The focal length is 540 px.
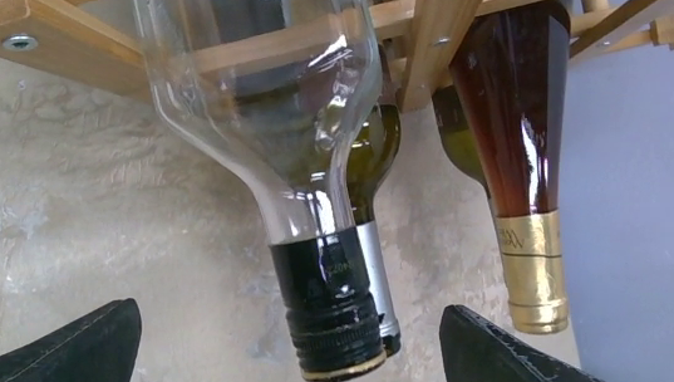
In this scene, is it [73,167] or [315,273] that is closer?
[315,273]

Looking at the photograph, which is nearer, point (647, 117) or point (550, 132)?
point (550, 132)

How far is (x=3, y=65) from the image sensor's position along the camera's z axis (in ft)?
0.845

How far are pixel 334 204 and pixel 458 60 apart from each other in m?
0.137

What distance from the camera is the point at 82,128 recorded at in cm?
27.7

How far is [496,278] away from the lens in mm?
490

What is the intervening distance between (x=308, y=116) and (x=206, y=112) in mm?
29

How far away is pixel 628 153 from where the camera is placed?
55.1 cm

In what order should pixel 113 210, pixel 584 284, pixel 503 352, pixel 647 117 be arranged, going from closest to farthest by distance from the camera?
pixel 503 352 < pixel 113 210 < pixel 647 117 < pixel 584 284

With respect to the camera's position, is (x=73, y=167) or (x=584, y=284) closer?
(x=73, y=167)

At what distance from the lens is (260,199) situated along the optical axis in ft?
0.558

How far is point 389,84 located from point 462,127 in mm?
105

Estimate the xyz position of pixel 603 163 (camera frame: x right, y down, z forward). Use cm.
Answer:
(27.4, -2.7, 57.1)

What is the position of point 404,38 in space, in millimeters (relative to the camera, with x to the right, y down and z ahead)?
(28, -63, 231)

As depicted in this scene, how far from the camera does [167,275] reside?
11.57 inches

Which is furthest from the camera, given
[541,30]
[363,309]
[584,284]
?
[584,284]

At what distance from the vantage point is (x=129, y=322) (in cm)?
13.8

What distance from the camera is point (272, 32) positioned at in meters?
0.146

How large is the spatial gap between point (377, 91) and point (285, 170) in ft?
0.123

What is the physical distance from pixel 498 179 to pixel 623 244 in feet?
1.203

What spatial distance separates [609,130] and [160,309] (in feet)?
1.564

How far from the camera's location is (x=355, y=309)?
0.167 m

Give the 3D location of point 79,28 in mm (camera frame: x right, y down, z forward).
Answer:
(-61, -39, 128)
